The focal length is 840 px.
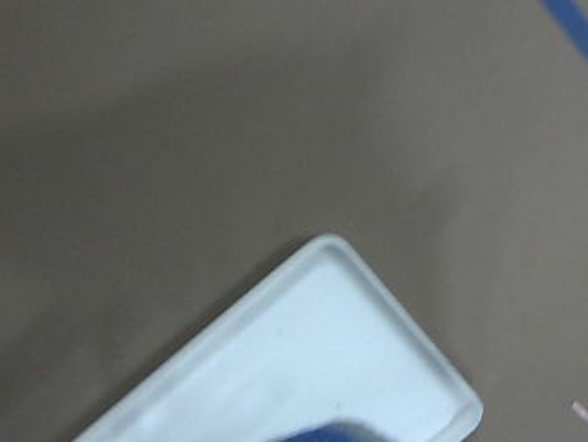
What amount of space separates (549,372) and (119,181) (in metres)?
0.195

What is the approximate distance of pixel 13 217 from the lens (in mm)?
310

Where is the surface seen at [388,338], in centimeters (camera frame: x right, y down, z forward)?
(3.8, 4.8, 34.0)

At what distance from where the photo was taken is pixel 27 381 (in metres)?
0.326

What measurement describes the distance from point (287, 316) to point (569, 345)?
124 mm

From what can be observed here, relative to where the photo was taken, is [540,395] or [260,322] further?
[540,395]

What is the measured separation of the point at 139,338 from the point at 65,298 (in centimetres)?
3.1

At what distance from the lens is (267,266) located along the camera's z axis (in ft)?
1.071

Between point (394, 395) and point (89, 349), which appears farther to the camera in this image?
point (394, 395)

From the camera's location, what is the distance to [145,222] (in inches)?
12.45

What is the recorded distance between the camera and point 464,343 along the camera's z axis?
0.346 m

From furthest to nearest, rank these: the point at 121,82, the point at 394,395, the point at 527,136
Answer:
the point at 394,395 → the point at 527,136 → the point at 121,82

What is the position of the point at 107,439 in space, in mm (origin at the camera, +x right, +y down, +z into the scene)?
(-70, 83, 334)

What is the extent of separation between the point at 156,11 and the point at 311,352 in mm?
142

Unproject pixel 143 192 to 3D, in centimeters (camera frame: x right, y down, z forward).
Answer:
(-5.4, -1.1, 31.3)

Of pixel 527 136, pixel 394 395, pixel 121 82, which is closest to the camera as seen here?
pixel 121 82

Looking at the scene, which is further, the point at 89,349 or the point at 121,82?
the point at 89,349

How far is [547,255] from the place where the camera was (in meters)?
0.340

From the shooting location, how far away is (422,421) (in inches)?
13.85

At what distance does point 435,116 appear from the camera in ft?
1.045

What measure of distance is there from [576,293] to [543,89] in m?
0.090

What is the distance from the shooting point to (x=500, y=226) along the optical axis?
33.4 cm

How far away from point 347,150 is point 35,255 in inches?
4.66
